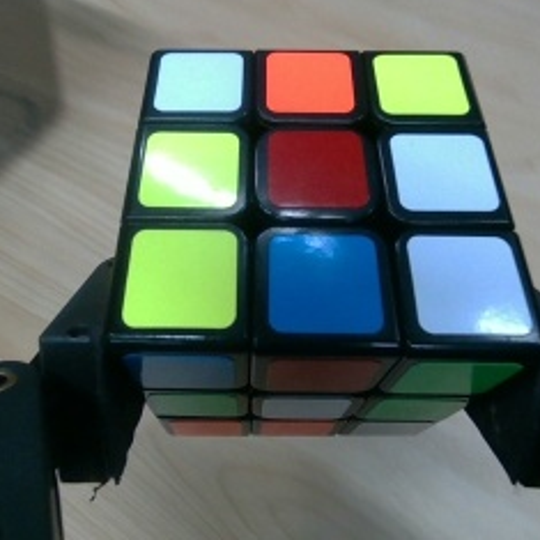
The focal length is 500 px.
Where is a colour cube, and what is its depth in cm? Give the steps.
Location: (325, 311)
Edges: (118, 243), (518, 243)
Apparent size = 518 - 118 = 400 px
Actual size ≈ 5.7 cm
Depth = focal length · actual size / apparent size = 500 · 5.7 / 400 = 7.1 cm
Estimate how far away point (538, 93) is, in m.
0.312
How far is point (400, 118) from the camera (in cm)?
8.0
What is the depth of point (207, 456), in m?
0.179
